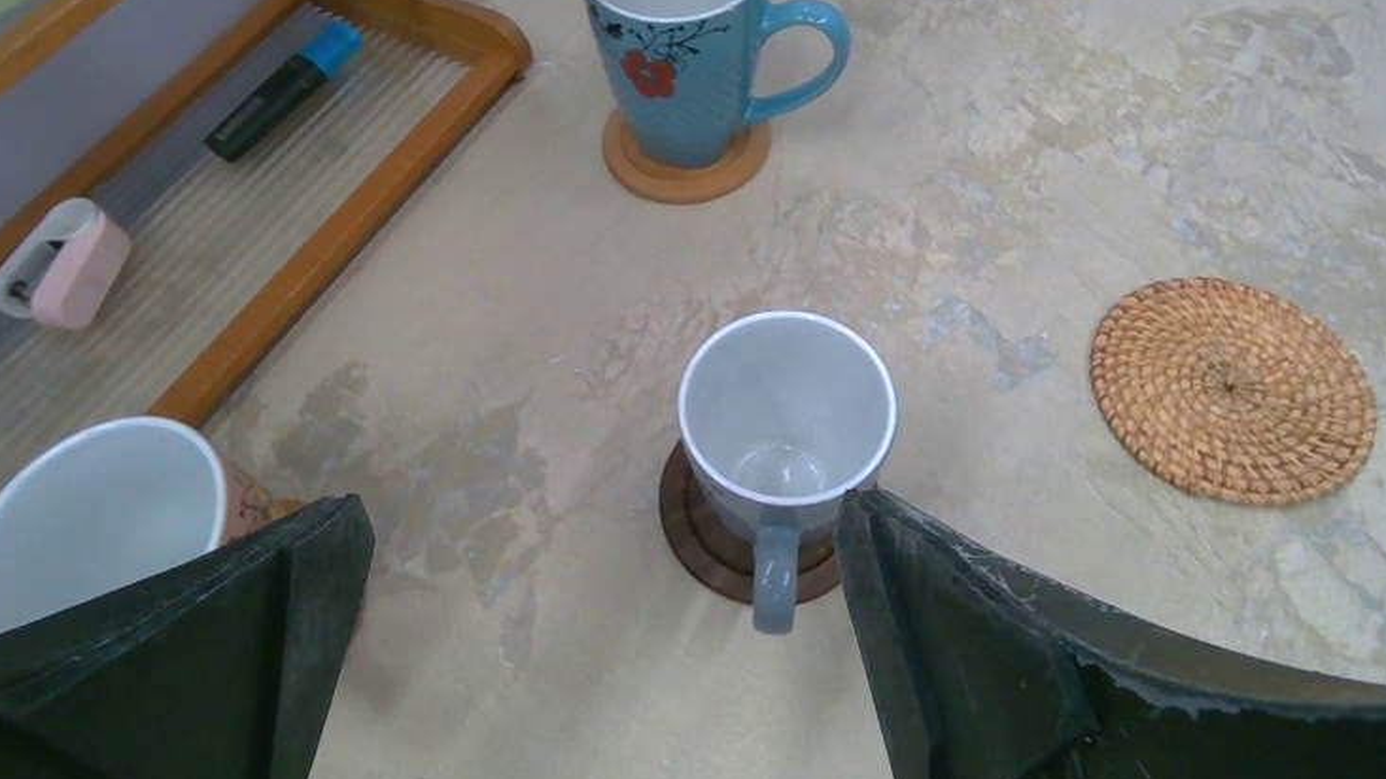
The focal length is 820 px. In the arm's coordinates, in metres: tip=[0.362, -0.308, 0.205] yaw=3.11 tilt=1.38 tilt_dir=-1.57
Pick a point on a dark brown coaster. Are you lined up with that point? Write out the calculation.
Dark brown coaster: pixel (715, 554)
Where the gripper would land, going straight down: (692, 699)
Gap right in the image ≈ 0.011 m
Gap up in the image ≈ 0.053 m
Image right, in the arm's axes = (cos(yaw), sin(yaw)) = (cos(3.11), sin(3.11)) = (-1.000, 0.032)
Image up, in the arm's axes = (-sin(yaw), cos(yaw)) = (-0.032, -1.000)
Move = gap right · image right + gap up · image up = 0.011 · (-1.000, 0.032) + 0.053 · (-0.032, -1.000) = (-0.013, -0.053) m
New position = tip + move = (0.362, -0.308) + (-0.013, -0.053) = (0.349, -0.361) m
Distance to move = √((-0.013)² + (-0.053)²) = 0.055 m
Lined up (within 0.02 m)? 0.055 ≥ 0.02, so no
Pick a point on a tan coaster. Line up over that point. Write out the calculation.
Tan coaster: pixel (660, 182)
Where the gripper would land, going straight down: (692, 699)
Gap right in the image ≈ -0.009 m
Gap up in the image ≈ 0.250 m
Image right, in the arm's axes = (cos(yaw), sin(yaw)) = (cos(3.11), sin(3.11)) = (-1.000, 0.032)
Image up, in the arm's axes = (-sin(yaw), cos(yaw)) = (-0.032, -1.000)
Move = gap right · image right + gap up · image up = -0.009 · (-1.000, 0.032) + 0.250 · (-0.032, -1.000) = (0.001, -0.250) m
New position = tip + move = (0.362, -0.308) + (0.001, -0.250) = (0.363, -0.558) m
Distance to move = √(0.001² + (-0.250)²) = 0.250 m
Lined up to begin with (within 0.02 m)? 0.250 ≥ 0.02, so no
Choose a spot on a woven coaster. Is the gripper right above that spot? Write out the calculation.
Woven coaster: pixel (1233, 394)
Where the gripper would land, going straight down: (692, 699)
Gap right in the image ≈ 0.229 m
Gap up in the image ≈ 0.113 m
Image right, in the arm's axes = (cos(yaw), sin(yaw)) = (cos(3.11), sin(3.11)) = (-1.000, 0.032)
Image up, in the arm's axes = (-sin(yaw), cos(yaw)) = (-0.032, -1.000)
Move = gap right · image right + gap up · image up = 0.229 · (-1.000, 0.032) + 0.113 · (-0.032, -1.000) = (-0.233, -0.106) m
New position = tip + move = (0.362, -0.308) + (-0.233, -0.106) = (0.129, -0.414) m
Distance to move = √((-0.233)² + (-0.106)²) = 0.256 m
Lined up (within 0.02 m)? 0.256 ≥ 0.02, so no
